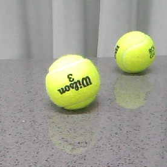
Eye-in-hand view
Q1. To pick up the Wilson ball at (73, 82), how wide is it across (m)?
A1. Approximately 0.069 m

